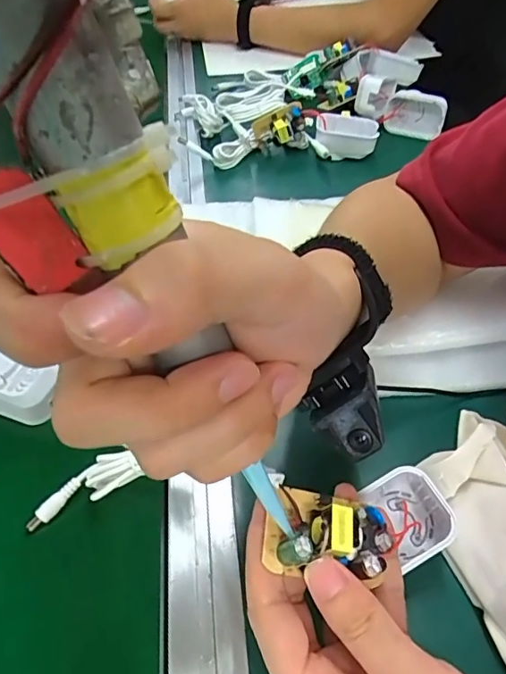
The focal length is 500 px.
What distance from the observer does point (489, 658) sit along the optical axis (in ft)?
0.80

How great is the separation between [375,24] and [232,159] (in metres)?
0.34

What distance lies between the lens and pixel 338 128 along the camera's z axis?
57.6 centimetres

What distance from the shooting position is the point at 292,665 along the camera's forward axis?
7.67 inches

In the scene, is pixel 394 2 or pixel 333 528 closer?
pixel 333 528

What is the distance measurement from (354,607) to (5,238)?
18.4 cm

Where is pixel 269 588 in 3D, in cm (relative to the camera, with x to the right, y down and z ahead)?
(0.7, 10.8, 21.4)

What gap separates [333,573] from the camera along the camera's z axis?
207 millimetres

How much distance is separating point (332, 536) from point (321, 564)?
0.01 m

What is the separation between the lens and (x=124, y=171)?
112 mm

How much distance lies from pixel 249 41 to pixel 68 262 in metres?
0.83

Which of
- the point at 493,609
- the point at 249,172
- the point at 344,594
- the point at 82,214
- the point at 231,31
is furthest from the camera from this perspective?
the point at 231,31

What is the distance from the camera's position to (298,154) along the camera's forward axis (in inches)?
23.70

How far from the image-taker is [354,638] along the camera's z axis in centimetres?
19.3

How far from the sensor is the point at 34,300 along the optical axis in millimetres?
120

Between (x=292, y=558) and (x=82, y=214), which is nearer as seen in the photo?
(x=82, y=214)

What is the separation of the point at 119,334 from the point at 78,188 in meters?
0.03

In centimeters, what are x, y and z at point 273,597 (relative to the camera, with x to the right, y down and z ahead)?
(0.9, 11.1, 21.2)

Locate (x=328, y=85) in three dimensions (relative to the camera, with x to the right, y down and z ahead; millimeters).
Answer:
(106, -353, 703)

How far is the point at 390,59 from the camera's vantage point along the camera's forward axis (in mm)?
659

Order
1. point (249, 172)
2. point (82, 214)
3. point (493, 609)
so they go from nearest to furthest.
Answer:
point (82, 214) < point (493, 609) < point (249, 172)

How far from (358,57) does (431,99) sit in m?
0.14

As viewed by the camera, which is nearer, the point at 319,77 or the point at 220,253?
the point at 220,253
